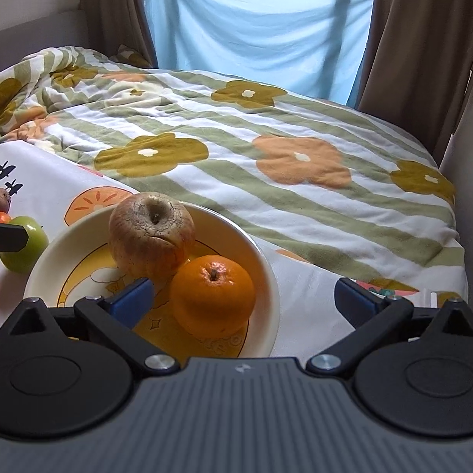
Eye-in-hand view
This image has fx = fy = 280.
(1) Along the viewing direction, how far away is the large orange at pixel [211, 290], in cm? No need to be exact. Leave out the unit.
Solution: 17
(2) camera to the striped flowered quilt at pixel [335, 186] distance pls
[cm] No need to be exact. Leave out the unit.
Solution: 68
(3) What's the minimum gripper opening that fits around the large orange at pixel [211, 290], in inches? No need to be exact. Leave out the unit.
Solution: 2
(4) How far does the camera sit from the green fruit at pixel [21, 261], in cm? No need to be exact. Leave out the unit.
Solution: 20
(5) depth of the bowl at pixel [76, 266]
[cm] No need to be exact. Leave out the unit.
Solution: 22
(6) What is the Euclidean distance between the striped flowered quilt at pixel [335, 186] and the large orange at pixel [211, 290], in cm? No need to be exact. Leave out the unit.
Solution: 57
